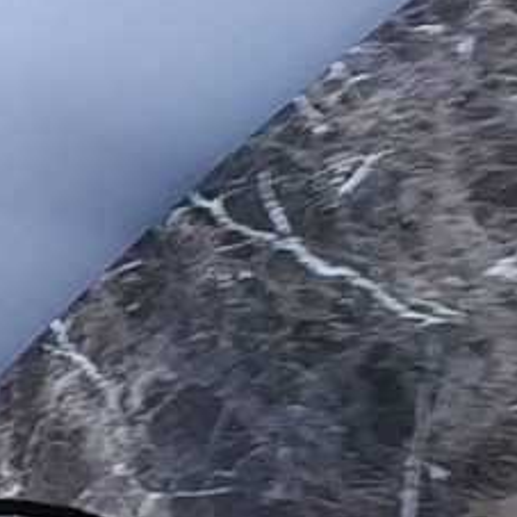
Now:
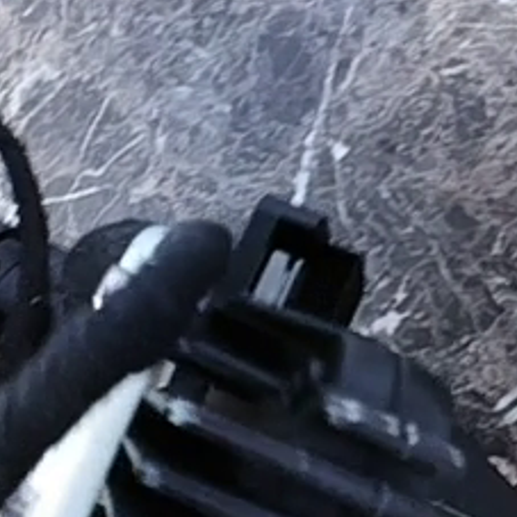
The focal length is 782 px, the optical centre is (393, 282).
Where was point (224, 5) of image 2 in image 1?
[322, 331]
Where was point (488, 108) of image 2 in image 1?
out of view
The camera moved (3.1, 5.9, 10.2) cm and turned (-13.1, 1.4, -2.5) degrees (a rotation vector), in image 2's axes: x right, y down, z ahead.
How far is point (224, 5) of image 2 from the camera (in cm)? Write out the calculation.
Same point in image 1: (322, 331)
Lens distortion: too large to triangulate
Estimated depth ≈ 37.7 cm
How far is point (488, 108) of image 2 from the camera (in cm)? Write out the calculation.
Same point in image 1: out of view, so can't triangulate
Estimated depth ≈ 28.9 cm
